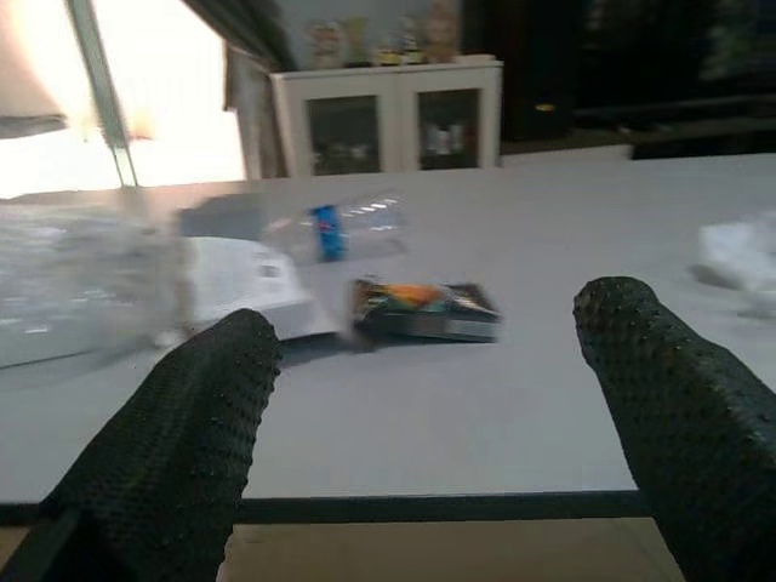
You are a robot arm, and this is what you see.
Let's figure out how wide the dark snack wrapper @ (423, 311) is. About 3.5 cm.
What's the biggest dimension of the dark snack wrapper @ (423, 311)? 9.4 cm.
